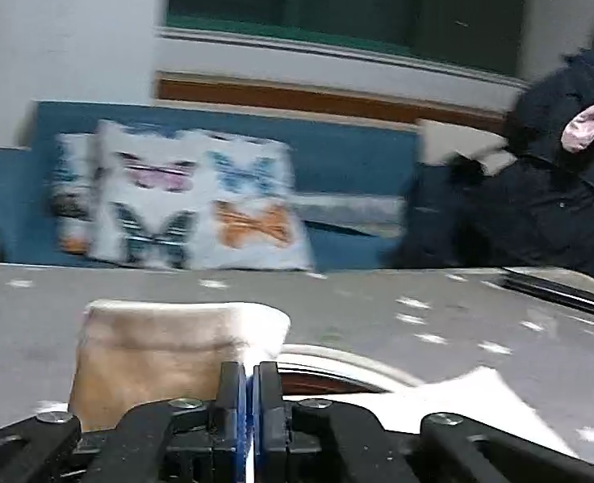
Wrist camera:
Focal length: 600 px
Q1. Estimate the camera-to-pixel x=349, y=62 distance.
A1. Maybe 2.70 metres.

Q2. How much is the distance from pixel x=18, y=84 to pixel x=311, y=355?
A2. Estimated: 1.74 metres.

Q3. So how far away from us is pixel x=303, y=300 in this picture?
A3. Roughly 0.67 metres from the viewpoint.

